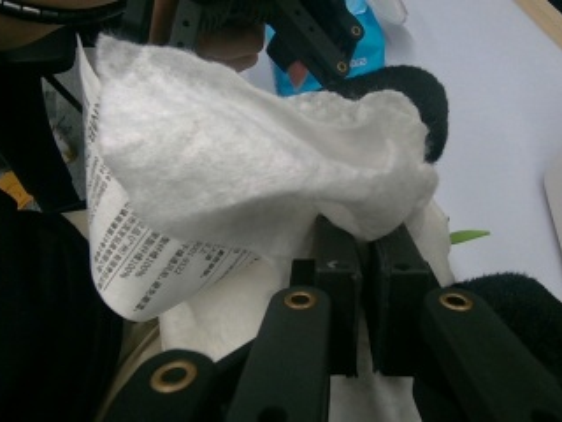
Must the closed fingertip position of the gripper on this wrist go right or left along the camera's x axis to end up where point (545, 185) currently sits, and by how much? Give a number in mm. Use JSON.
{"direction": "right", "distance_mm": 228}

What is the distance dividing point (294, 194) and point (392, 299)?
0.100ft

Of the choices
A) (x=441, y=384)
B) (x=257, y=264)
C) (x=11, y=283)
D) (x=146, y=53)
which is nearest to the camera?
(x=441, y=384)

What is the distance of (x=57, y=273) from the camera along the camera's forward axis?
1.268 ft

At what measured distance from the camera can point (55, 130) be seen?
123.6 centimetres

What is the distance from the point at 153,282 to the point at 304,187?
69mm

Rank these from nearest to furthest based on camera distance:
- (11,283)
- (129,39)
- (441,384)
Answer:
(441,384) → (129,39) → (11,283)

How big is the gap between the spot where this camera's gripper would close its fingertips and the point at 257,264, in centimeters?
3.2

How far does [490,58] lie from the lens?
442 millimetres

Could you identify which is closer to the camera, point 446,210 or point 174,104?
point 174,104

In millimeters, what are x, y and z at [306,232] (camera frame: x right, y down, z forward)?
(7, 6, 100)

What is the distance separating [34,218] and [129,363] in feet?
0.609

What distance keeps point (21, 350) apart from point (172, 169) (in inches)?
13.32

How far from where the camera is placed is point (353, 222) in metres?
0.090

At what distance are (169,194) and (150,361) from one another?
1.40 inches

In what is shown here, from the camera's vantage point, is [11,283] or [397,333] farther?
[11,283]

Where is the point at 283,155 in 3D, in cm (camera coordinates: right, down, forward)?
(0.1, -1.2, 8.2)

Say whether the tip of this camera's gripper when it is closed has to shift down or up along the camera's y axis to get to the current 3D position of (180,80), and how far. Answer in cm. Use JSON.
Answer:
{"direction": "up", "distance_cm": 3.5}

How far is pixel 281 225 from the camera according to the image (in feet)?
0.313

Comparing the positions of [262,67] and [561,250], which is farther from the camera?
[262,67]

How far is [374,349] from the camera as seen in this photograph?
0.263ft

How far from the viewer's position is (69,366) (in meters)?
0.364

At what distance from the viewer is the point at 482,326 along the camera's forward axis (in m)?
0.060

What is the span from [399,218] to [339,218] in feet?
0.048

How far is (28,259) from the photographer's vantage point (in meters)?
0.374

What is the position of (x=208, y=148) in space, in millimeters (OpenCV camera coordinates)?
(-15, -13, 82)

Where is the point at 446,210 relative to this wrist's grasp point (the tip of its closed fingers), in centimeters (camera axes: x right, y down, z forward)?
(13.4, -0.7, 22.8)
